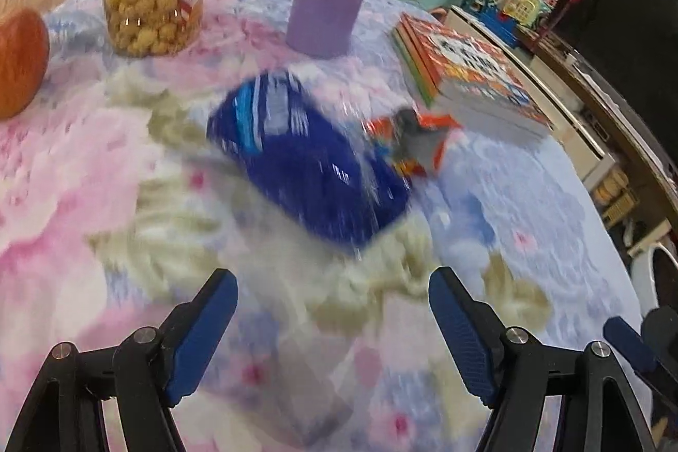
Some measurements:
I'm curious, is the crinkly blue foil snack bag located at (304,160) narrower than 2.5 centimetres?
(A) No (B) Yes
-> (A)
Which way along the image's horizontal axis does the smaller crumpled orange-and-blue wrapper need to go to meet the crinkly blue foil snack bag located at (304,160)? Pick left or right.
(A) left (B) right
-> (A)
which direction in depth does the crinkly blue foil snack bag located at (304,160) travel to get to the smaller crumpled orange-and-blue wrapper: farther from the camera or closer to it?
(A) farther (B) closer
-> (A)
